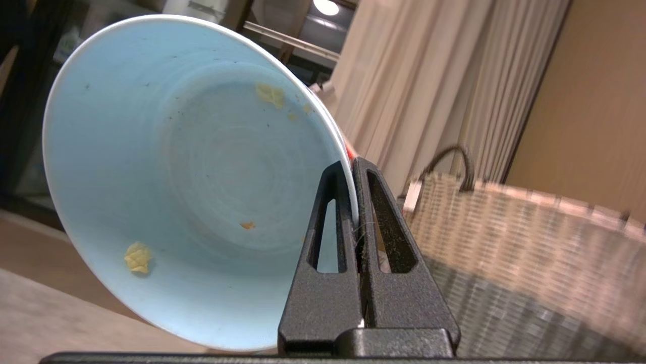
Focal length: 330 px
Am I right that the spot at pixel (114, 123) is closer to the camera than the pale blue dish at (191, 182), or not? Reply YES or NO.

YES

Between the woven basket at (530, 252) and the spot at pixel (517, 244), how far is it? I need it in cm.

1.9 cm

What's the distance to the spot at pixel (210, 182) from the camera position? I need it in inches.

7.3 in

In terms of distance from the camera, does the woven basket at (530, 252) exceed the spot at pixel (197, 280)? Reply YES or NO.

YES

